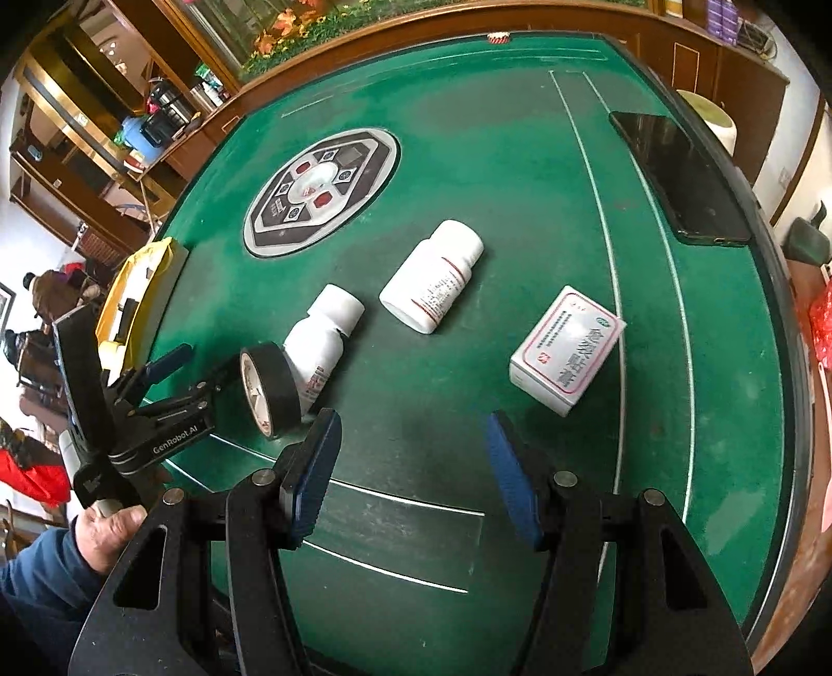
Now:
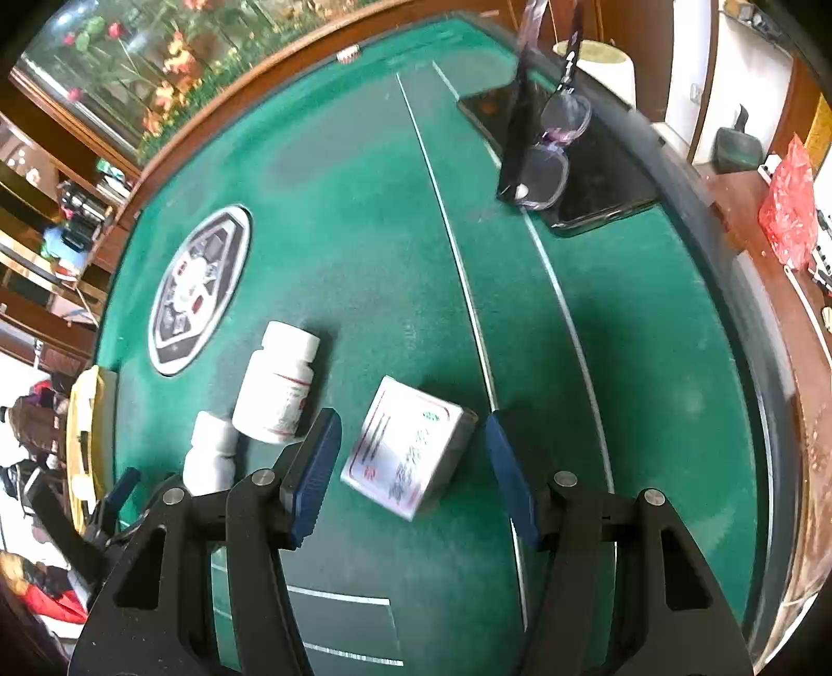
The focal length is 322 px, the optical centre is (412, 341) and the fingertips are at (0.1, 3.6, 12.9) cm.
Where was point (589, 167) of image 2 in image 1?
[706, 199]
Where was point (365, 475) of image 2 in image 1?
[538, 359]
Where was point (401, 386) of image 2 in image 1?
[580, 294]
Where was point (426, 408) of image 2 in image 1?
[600, 315]
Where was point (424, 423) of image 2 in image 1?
[597, 325]
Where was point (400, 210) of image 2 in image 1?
[556, 180]
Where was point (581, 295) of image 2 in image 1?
[690, 287]
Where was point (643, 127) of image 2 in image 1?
[746, 187]
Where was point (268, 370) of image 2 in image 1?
[437, 255]
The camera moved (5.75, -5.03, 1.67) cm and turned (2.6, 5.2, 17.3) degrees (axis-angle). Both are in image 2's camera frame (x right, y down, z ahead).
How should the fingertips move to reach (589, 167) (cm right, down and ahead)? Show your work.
In image 1: (706, 199)
Lens distortion: too large to triangulate
Depth by eye ≈ 14.6 cm
Right of the camera ≈ 10.3 cm
Down from the camera ≈ -10.1 cm
Offset = (right, down, depth) - fingertips = (10.3, -10.1, 14.6) - (0.1, 3.6, 12.9) = (10.2, -13.7, 1.7) cm
Between the fingers? no
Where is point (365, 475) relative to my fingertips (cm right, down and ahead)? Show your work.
In image 1: (538, 359)
Lens distortion: too large to triangulate
Depth by eye ≈ 11.0 cm
Right of the camera ≈ -1.7 cm
Down from the camera ≈ 4.9 cm
Offset = (right, down, depth) - fingertips = (-1.7, 4.9, 11.0) - (0.1, 3.6, 12.9) = (-1.8, 1.3, -1.9) cm
Between the fingers? yes
